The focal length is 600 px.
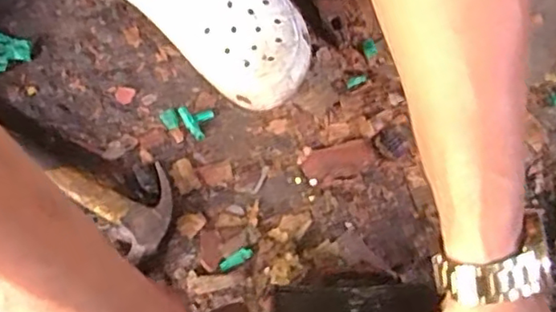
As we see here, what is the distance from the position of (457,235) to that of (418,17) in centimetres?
11.1

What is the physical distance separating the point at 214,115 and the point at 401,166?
177 mm

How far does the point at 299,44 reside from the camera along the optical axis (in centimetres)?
54.9

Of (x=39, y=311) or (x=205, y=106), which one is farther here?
(x=205, y=106)

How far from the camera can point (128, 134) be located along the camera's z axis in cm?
54.7

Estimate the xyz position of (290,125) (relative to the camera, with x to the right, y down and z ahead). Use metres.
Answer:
(0.011, -0.028, 0.555)

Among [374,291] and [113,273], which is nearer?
[113,273]

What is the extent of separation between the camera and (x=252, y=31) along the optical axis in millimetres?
542

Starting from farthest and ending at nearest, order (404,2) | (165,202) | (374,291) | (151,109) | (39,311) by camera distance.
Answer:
(151,109) → (165,202) → (374,291) → (404,2) → (39,311)

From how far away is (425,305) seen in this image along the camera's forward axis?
1.307ft

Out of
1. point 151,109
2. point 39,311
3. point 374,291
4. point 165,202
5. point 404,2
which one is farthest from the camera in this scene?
point 151,109

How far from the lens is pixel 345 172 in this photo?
1.776 ft

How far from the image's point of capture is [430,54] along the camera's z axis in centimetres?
30.3

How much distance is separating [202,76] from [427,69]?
307 millimetres

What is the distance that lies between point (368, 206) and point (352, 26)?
187 millimetres

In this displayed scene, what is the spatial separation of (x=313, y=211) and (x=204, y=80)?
165 mm

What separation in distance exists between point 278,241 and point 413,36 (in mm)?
250

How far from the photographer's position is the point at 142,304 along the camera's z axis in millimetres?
299

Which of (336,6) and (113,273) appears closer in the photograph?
(113,273)

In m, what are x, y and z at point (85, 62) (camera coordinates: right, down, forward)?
(-0.187, -0.090, 0.574)

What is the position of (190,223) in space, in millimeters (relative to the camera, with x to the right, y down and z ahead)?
(-75, 58, 511)

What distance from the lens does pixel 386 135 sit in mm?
549

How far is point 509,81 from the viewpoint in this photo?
29.1cm
